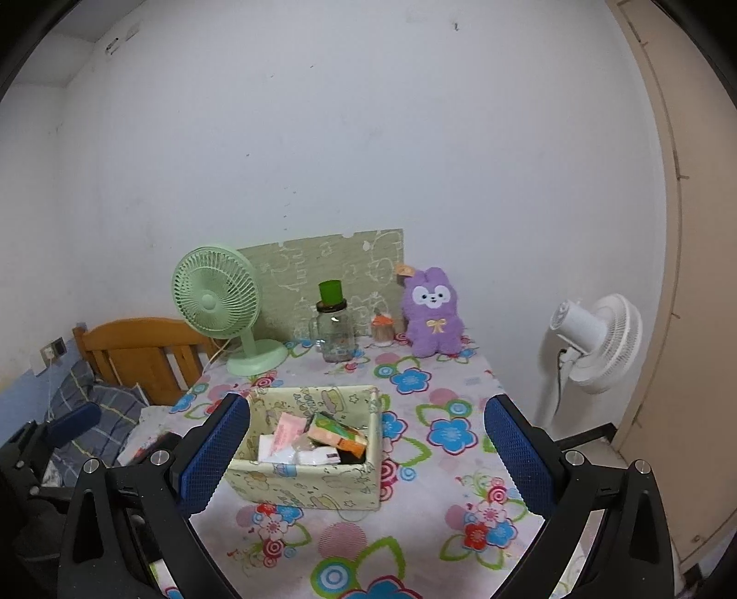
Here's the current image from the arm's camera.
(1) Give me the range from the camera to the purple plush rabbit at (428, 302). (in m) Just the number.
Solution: 0.658
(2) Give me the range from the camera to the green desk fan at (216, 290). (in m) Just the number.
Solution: 0.530
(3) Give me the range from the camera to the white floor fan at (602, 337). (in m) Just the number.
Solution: 0.560
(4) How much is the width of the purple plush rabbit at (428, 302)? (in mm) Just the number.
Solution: 124
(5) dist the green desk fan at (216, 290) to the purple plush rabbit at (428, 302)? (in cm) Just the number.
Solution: 47.6
